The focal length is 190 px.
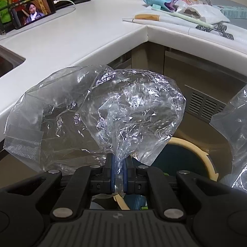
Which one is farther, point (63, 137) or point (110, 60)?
point (110, 60)

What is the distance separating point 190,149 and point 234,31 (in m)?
0.352

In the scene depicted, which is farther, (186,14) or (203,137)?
(203,137)

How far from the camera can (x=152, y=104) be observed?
16.4cm

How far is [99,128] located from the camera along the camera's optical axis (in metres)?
0.156

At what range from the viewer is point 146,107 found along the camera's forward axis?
6.41 inches

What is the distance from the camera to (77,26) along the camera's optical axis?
0.398 meters

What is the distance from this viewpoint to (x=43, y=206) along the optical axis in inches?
2.69

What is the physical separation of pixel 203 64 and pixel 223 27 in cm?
9.9

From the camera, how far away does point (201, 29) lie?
0.327m

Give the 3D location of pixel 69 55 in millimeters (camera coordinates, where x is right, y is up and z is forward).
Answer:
(-87, 108, 284)

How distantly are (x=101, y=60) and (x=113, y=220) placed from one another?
291 millimetres

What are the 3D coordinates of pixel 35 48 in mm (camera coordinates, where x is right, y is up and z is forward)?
(-179, 152, 337)

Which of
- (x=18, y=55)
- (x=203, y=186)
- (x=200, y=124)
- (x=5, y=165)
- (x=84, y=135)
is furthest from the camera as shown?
(x=200, y=124)

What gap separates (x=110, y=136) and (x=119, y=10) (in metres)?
0.466

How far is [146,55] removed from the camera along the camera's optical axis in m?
0.463

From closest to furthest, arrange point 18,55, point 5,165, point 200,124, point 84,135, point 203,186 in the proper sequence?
point 203,186, point 84,135, point 5,165, point 18,55, point 200,124

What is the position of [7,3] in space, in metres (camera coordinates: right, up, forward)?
(-0.368, 0.378, 0.427)

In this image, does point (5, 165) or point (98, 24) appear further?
point (98, 24)

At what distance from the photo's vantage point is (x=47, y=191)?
75mm

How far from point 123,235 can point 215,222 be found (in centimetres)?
3.1

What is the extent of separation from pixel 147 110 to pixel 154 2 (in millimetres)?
440

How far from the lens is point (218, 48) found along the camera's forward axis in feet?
1.018
